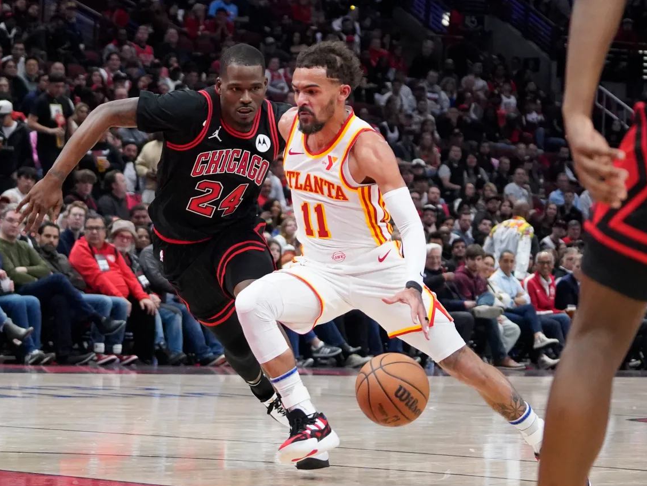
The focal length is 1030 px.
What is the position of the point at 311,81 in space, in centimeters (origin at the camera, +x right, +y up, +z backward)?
(-6, 79, -507)

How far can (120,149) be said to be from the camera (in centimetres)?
1348

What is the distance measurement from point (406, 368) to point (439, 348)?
0.18 metres

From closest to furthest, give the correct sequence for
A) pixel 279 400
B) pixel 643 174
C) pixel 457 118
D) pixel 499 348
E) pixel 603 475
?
pixel 643 174 < pixel 603 475 < pixel 279 400 < pixel 499 348 < pixel 457 118

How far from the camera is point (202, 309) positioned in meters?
5.87

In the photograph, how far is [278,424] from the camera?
20.5ft

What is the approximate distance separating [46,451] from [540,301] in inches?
400

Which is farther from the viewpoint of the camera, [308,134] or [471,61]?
[471,61]

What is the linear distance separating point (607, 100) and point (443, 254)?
1209 cm

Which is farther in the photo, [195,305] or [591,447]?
[195,305]

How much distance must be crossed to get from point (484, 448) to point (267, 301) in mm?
1440

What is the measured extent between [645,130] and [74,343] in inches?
383

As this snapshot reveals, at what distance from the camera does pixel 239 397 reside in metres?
8.10

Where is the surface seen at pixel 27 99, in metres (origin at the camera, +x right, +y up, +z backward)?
(-3.65, 1.76, -12.72)

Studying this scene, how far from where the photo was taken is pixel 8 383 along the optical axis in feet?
27.4

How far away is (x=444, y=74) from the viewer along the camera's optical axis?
72.4ft

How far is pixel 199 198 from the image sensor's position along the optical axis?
5.73 meters

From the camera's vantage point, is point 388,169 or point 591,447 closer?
point 591,447

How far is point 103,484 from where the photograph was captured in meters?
3.83

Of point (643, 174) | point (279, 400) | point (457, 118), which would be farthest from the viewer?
point (457, 118)

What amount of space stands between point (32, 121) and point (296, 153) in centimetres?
806

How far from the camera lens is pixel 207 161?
18.6 ft

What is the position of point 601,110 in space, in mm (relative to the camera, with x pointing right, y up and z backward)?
(6402, 3053, -23784)
